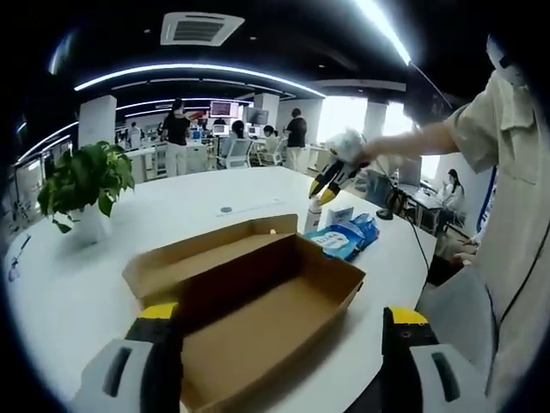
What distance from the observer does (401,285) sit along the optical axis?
357 mm

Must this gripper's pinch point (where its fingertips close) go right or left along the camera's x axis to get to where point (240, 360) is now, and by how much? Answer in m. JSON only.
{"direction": "left", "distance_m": 0.057}

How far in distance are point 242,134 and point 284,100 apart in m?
4.214

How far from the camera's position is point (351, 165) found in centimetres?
39.7

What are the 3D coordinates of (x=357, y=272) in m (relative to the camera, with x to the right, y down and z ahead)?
(0.119, 0.076, 0.266)

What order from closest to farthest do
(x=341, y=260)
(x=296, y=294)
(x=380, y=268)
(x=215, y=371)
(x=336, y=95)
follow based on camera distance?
(x=215, y=371)
(x=341, y=260)
(x=296, y=294)
(x=380, y=268)
(x=336, y=95)

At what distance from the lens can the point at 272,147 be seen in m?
3.078

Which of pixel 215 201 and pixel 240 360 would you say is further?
pixel 215 201

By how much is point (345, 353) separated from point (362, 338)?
44mm

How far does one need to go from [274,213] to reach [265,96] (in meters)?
5.948

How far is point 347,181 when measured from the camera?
0.407 m

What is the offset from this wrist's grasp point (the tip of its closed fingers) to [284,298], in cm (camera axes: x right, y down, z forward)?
(0.3, 8.1, 18.3)

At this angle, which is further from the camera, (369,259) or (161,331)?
(369,259)

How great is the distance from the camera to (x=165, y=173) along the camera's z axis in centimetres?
234.4

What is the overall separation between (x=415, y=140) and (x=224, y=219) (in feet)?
1.903

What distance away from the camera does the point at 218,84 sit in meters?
3.889

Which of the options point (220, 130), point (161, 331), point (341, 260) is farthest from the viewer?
point (220, 130)

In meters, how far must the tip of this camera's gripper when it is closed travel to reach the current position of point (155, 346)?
0.091

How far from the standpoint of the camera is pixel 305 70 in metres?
3.141

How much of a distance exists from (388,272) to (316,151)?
4.642 meters

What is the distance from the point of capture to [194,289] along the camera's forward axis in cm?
22.2

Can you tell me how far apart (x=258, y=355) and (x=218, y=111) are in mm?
3476

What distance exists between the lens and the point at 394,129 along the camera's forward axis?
10.906ft

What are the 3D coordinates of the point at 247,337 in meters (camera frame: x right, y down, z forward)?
(-0.053, 0.168, 0.229)

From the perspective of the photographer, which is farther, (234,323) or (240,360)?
(234,323)

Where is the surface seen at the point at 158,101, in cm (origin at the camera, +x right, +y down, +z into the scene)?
(-399.0, -392.5, 371.3)

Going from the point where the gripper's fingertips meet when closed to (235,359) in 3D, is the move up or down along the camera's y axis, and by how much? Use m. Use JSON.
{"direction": "down", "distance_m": 0.135}
